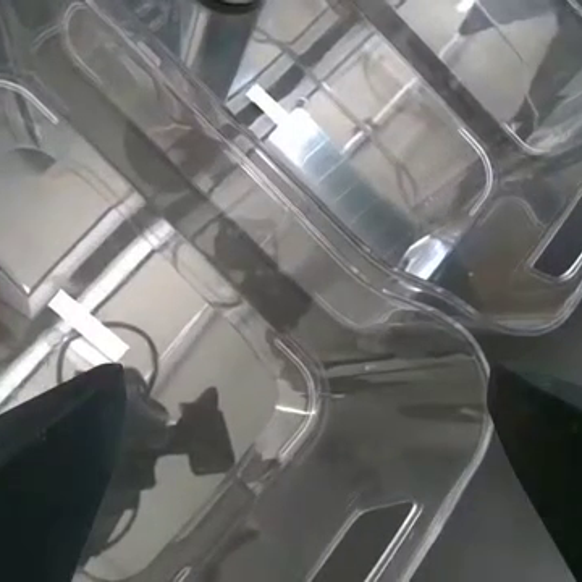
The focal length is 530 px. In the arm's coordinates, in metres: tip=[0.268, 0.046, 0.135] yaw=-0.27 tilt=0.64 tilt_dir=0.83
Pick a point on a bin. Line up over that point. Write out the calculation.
Bin: at (416, 388)
Spot straight below the gripper: (185, 402)
Gap right in the picture ≈ 0.074 m
Gap up in the picture ≈ 0.004 m
Picture right, in the arm's axes = (cos(yaw), sin(yaw)) = (cos(-0.27), sin(-0.27)) = (0.964, -0.267)
Picture up, in the arm's axes = (-sin(yaw), cos(yaw)) = (0.267, 0.964)
Move = gap right * picture right + gap up * picture up = 0.074 * (0.964, -0.267) + 0.004 * (0.267, 0.964) = (0.072, -0.016) m
New position = tip + move = (0.268, 0.046) + (0.072, -0.016) = (0.340, 0.030) m
Distance to move = sqrt(0.072^2 + (-0.016)^2) = 0.074 m
Lined up to begin with (within 0.02 m)? 0.074 >= 0.02, so no
